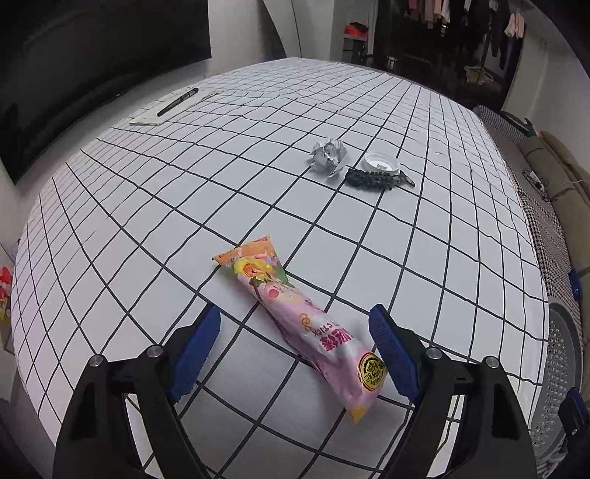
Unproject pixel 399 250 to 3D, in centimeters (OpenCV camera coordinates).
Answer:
(8.3, 0.3, 16.8)

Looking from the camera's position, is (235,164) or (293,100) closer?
(235,164)

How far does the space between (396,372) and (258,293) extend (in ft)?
0.274

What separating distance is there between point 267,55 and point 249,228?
7.622 ft

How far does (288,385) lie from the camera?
11.1cm

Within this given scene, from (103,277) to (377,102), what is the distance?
52.9cm

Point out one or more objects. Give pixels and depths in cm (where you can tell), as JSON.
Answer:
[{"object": "white lid", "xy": [382, 161], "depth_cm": 23.8}, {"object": "dark beaded string", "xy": [372, 178]}, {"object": "checked tablecloth", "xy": [148, 206], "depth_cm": 18.9}, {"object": "black pen", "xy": [176, 101], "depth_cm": 35.6}, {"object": "crumpled silver paper ball", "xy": [328, 154], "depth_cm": 19.5}]

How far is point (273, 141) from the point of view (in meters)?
0.255

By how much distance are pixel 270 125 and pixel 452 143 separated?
0.322m

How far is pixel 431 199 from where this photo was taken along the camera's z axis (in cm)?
20.6

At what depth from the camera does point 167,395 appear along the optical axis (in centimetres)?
5.0

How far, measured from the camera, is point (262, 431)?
94 millimetres

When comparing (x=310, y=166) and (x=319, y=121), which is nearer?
(x=310, y=166)

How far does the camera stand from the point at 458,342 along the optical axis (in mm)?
123

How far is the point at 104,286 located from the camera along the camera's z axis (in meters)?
0.137

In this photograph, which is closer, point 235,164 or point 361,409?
point 361,409

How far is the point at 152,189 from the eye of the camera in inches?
8.03

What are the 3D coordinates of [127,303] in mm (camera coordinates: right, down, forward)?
(-126, 43, 132)
